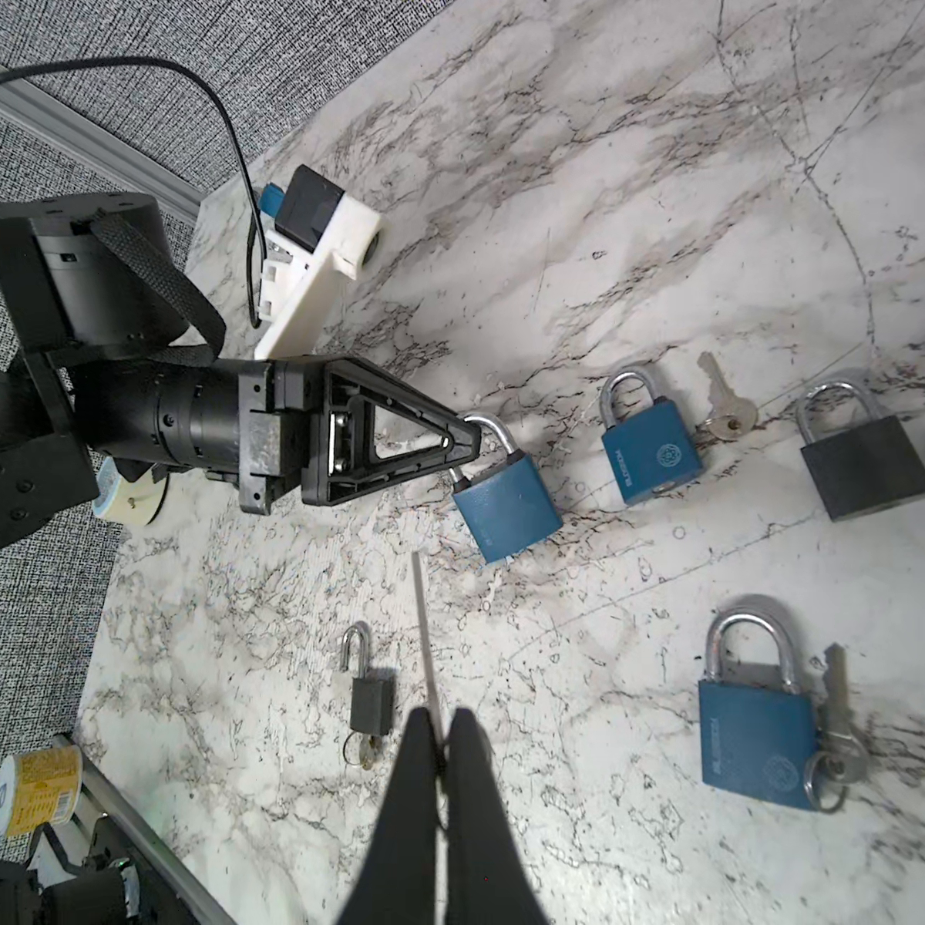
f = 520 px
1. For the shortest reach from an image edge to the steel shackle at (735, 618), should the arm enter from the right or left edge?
Right.
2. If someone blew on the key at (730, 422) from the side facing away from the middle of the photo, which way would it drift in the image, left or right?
Left.
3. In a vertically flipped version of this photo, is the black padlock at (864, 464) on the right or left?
Right.
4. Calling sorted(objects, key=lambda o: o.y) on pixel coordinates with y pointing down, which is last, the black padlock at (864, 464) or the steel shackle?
The steel shackle.
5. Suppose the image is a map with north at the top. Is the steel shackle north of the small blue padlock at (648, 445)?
No.
